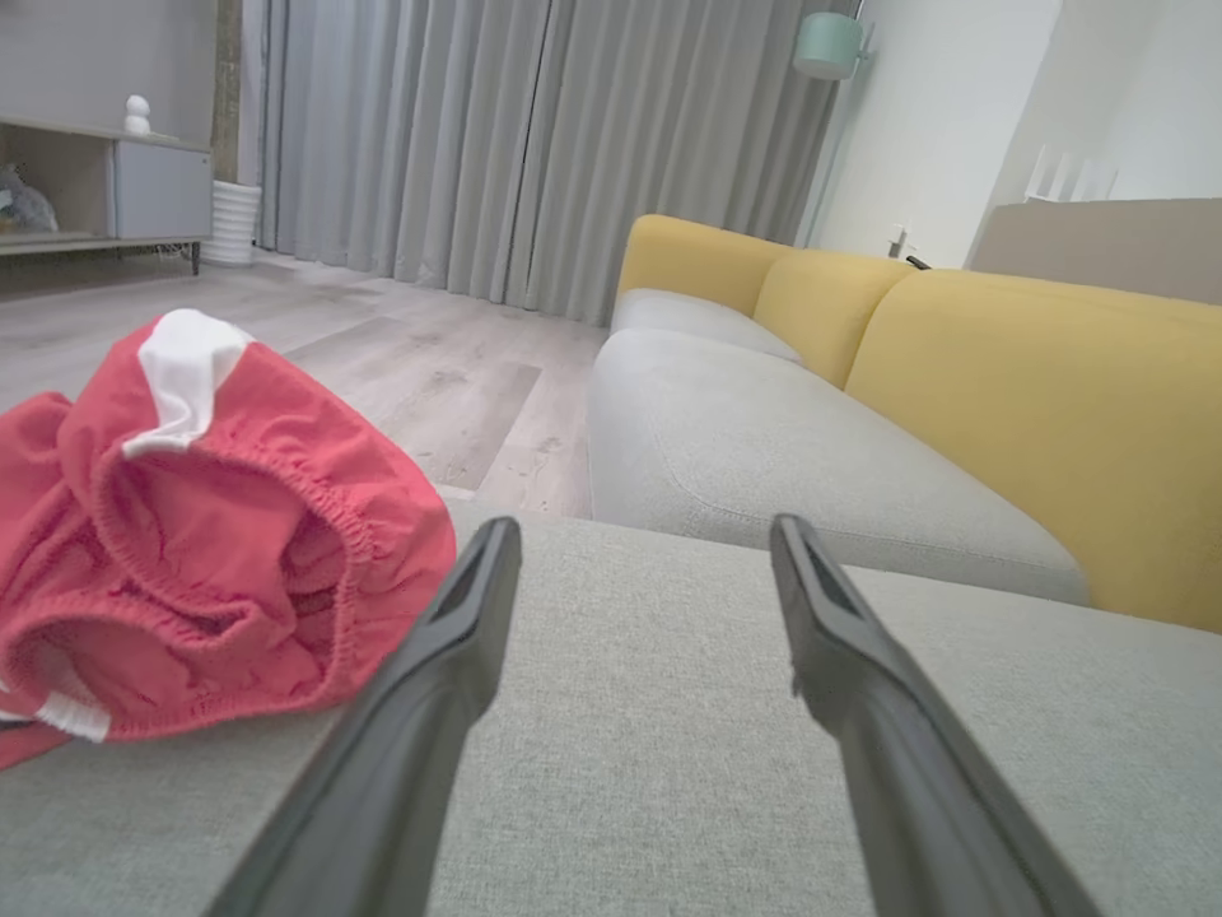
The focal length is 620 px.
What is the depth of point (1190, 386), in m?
0.726
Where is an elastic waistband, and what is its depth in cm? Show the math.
Location: (330, 502)
Endpoints: (85, 387), (156, 738)
Size in the image = sqrt((156 - 85)^2 + (738 - 387)^2) = 358 px
Real size ≈ 12.4 cm
Distance from the camera = focal length * real size / size in the image = 620 * 12.4 / 358 = 21.5 cm
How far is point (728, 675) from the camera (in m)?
0.310
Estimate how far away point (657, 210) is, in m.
3.497
